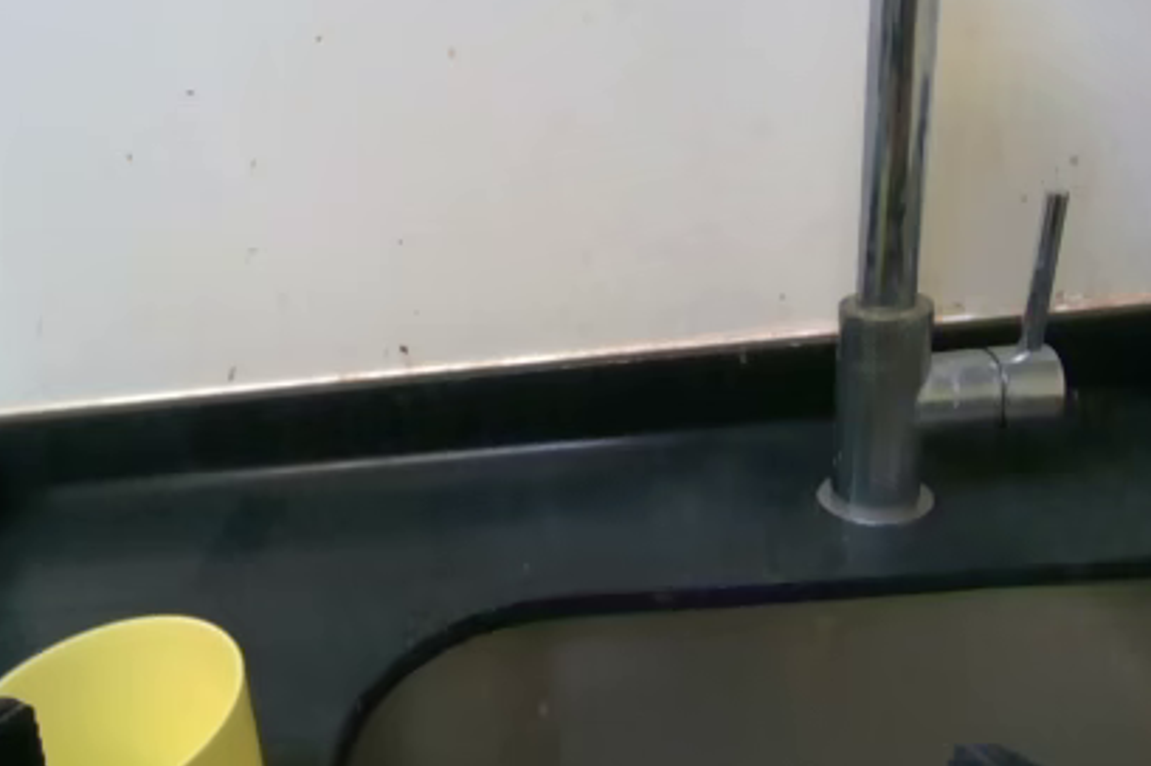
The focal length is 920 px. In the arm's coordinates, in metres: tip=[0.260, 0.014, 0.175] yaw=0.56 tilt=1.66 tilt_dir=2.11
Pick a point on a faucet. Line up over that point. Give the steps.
Faucet: pixel (887, 215)
Where the gripper would land: below the image
Offset right in the image ≈ 0.130 m
Offset up in the image ≈ 0.298 m
Image right, in the arm's axes = (cos(yaw), sin(yaw)) = (cos(0.56), sin(0.56)) = (0.847, 0.531)
Image up, in the arm's axes = (-sin(yaw), cos(yaw)) = (-0.531, 0.847)
Move = offset right · image right + offset up · image up = 0.130 · (0.847, 0.531) + 0.298 · (-0.531, 0.847) = (-0.048, 0.321) m
Goal = tip + move = (0.260, 0.014) + (-0.048, 0.321) = (0.212, 0.335) m
Length of the move = √((-0.048)² + 0.321²) = 0.325 m
Lined up before moving (within 0.02 m)? 0.325 ≥ 0.02, so no
